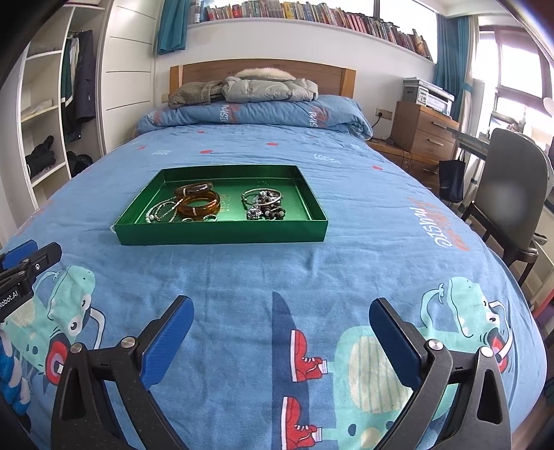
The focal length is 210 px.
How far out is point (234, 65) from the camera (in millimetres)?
1277

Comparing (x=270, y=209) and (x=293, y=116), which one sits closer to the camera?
(x=270, y=209)

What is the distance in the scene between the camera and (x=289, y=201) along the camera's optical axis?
377 mm

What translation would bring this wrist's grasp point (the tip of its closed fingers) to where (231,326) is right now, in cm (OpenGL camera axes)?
(-4.8, -4.7, -5.2)

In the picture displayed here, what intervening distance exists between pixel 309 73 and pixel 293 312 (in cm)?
179.6

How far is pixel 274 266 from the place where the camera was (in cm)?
24.6

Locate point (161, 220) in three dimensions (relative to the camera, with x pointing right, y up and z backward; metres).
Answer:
(-0.191, 0.025, -0.298)

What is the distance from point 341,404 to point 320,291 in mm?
121

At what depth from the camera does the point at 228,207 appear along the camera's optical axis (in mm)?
343

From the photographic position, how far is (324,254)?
0.270 metres

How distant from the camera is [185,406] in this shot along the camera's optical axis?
117mm

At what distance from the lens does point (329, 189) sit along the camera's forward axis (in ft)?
1.441

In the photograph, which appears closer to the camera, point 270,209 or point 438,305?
point 438,305

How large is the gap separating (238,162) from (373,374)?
54.4 centimetres

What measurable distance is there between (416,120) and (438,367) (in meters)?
1.831

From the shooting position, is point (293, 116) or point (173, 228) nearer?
point (173, 228)

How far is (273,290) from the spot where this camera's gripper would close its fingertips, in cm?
9.2

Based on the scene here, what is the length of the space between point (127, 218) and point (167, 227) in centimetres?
9.4

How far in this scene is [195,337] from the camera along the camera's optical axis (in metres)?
0.168

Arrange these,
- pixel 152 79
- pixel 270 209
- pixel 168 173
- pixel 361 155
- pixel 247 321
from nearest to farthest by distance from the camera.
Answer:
1. pixel 247 321
2. pixel 270 209
3. pixel 168 173
4. pixel 361 155
5. pixel 152 79

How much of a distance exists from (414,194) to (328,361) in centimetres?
50.8

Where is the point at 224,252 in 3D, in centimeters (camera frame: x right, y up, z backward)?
(-7.1, -2.1, -25.7)

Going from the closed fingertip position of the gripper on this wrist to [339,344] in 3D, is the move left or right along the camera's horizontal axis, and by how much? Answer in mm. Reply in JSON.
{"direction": "right", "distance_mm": 52}

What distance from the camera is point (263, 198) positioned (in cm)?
35.7

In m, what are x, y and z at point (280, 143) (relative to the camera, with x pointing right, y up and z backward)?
(-0.008, 0.361, -0.775)

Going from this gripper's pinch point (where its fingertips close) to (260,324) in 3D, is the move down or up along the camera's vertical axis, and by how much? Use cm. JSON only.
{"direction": "down", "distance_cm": 4.6}

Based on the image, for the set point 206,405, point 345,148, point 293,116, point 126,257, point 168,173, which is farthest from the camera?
point 293,116
